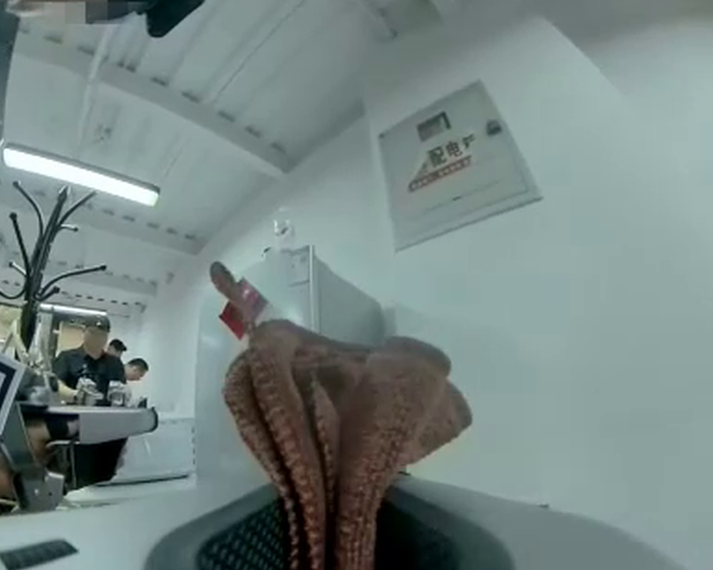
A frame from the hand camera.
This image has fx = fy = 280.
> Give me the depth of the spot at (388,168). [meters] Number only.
1.069
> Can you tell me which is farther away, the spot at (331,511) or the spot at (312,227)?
spot at (312,227)
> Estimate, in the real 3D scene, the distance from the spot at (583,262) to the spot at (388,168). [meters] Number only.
0.743
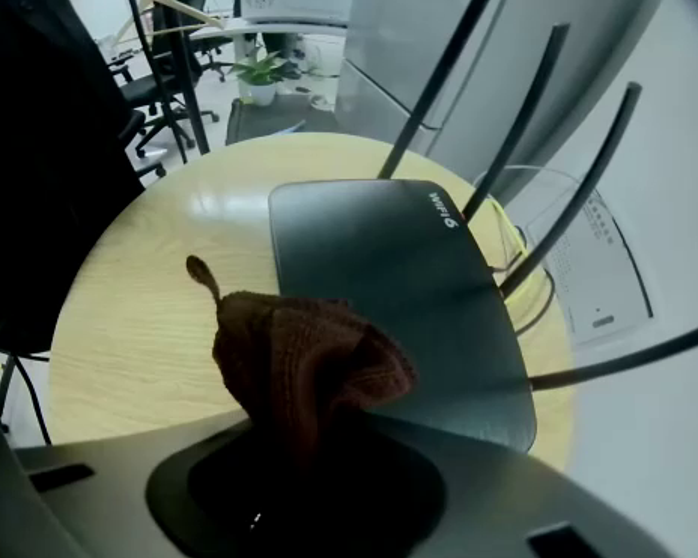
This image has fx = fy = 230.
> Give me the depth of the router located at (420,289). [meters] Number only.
0.165
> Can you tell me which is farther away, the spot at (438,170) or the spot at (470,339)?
spot at (438,170)
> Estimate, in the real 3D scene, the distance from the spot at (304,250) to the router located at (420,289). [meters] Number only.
0.087
